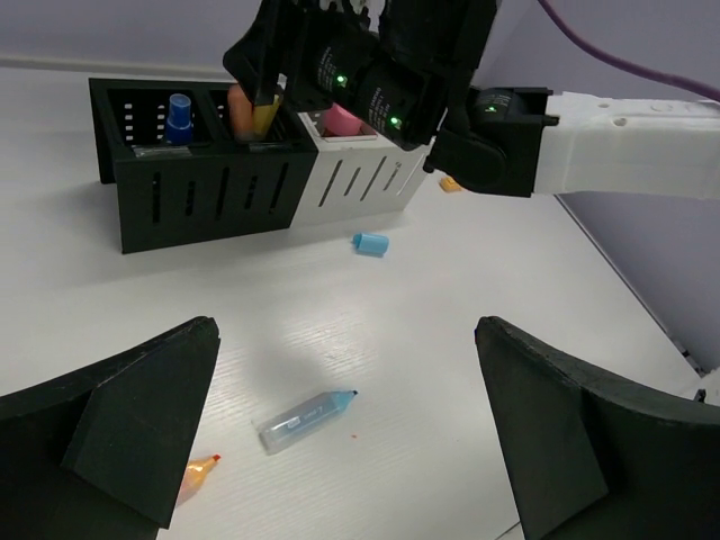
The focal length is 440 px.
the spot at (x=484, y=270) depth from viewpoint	24.9 inches
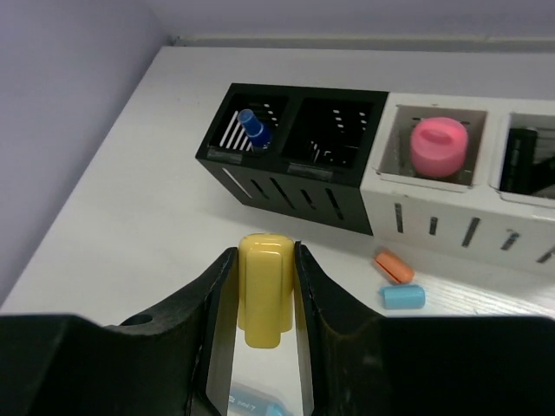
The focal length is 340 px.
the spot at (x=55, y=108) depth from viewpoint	23.4 inches
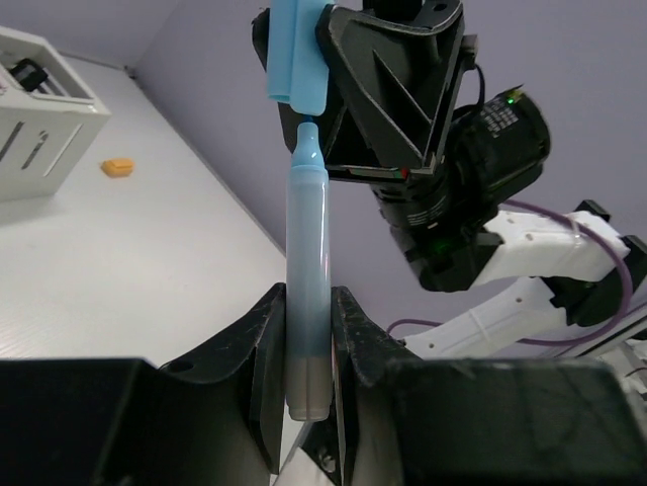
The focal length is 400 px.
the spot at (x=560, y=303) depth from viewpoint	17.5 inches
